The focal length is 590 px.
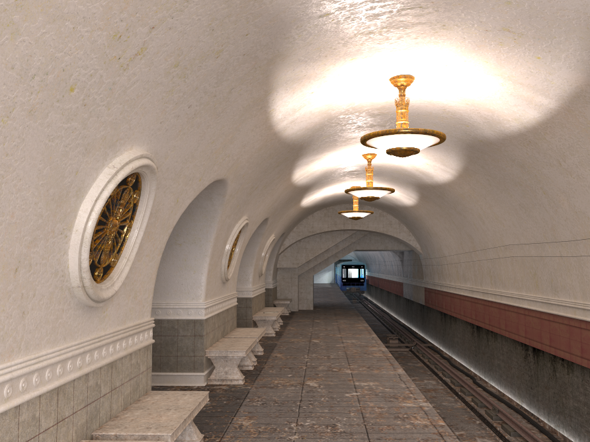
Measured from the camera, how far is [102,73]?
3.30 meters

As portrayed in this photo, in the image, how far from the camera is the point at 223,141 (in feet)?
20.4

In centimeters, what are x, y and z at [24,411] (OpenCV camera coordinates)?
(-159, 112, 346)

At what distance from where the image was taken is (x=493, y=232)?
39.4 feet

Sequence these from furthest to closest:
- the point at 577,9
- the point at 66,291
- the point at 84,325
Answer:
the point at 577,9 → the point at 84,325 → the point at 66,291

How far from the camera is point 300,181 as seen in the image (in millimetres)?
12635

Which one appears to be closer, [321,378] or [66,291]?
[66,291]

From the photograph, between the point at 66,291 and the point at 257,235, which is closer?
the point at 66,291

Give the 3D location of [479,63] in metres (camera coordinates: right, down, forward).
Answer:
(1.98, -1.69, 6.27)

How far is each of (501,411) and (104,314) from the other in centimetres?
815

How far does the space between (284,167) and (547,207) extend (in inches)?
167

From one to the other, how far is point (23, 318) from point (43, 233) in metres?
0.50

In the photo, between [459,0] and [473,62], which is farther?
[473,62]

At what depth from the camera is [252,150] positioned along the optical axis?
298 inches

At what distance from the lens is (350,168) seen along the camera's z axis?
1342 cm

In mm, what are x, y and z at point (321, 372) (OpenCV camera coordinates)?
(446, 2514, 9725)

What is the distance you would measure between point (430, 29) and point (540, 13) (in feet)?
3.32

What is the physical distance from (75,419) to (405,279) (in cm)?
2349

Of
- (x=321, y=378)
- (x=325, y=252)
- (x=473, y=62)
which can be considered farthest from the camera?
(x=325, y=252)

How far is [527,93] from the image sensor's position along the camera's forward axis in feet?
21.5

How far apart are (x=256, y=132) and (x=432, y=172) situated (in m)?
6.14

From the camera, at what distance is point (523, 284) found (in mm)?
11020

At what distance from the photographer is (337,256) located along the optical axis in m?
23.7
